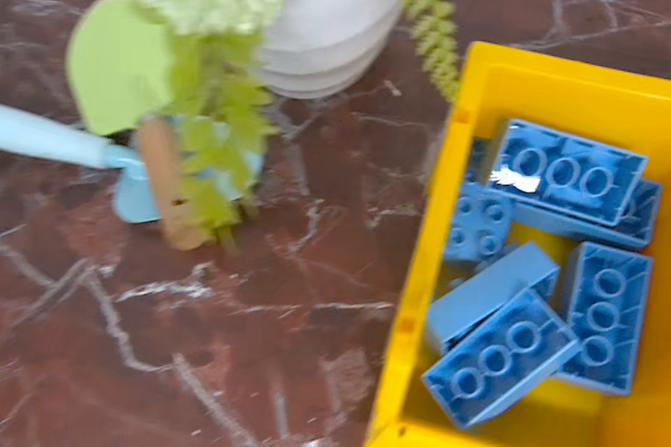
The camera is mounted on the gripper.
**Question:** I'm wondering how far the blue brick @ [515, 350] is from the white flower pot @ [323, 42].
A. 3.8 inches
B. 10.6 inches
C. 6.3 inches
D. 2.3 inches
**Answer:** C

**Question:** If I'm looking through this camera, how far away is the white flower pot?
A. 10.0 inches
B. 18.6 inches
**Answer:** A

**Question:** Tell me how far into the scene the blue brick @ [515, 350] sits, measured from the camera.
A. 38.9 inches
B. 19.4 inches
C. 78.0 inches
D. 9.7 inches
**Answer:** D

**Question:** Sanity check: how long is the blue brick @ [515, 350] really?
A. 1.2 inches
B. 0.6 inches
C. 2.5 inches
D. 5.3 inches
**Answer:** C

